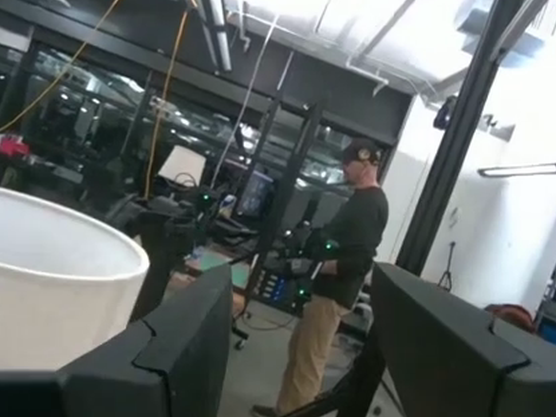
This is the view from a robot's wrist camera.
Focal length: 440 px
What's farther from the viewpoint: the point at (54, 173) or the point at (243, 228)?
point at (54, 173)
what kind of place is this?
it looks like an indoor workshop or lab with big windows and lots of equipment.
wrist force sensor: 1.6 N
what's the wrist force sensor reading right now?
1.6 N
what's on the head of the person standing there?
a dark cap and ear muffs or headphones
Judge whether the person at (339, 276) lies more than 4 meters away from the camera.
No
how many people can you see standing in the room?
there's just one person.
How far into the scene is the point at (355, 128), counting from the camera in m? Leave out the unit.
4.92
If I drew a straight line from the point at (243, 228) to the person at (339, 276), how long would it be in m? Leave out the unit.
1.42
